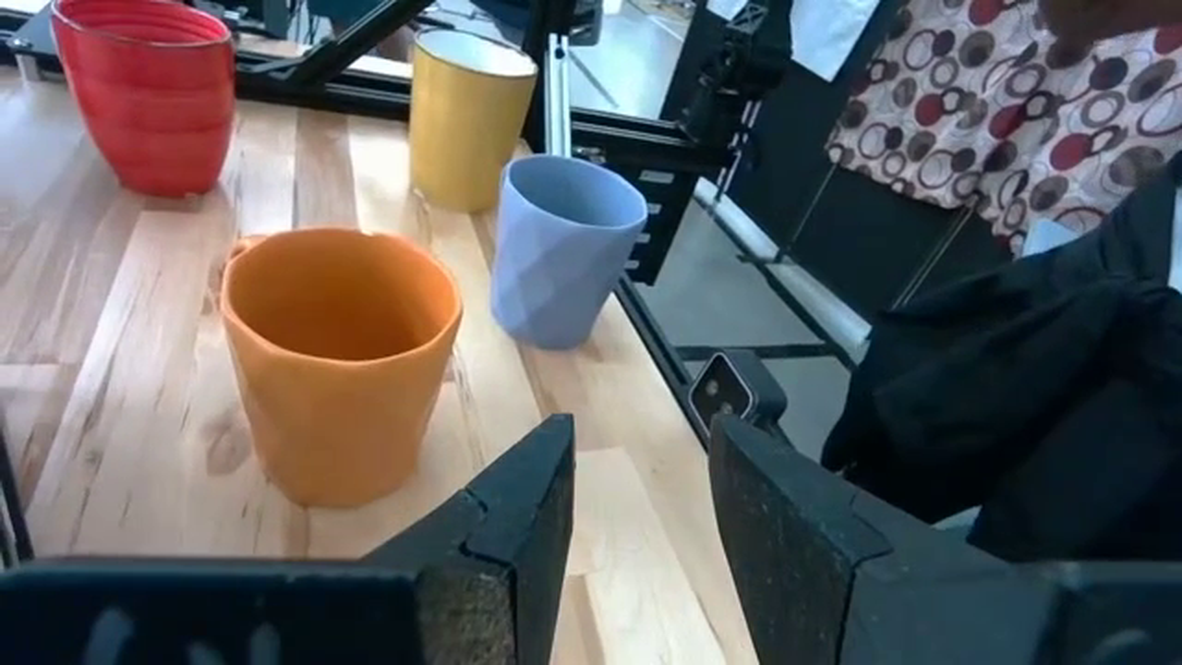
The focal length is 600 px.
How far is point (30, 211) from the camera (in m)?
0.353
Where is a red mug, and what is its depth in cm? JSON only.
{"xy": [144, 48], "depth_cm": 33.8}
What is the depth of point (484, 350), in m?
0.374
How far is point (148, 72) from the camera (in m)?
0.347
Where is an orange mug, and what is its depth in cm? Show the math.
Location: (342, 311)
Opposite edges: (340, 229), (340, 507)
Size in pixels = 507 - 229 = 278 px
Real size ≈ 12.1 cm
Distance = focal length · real size / size in pixels = 600 · 12.1 / 278 = 26.1 cm
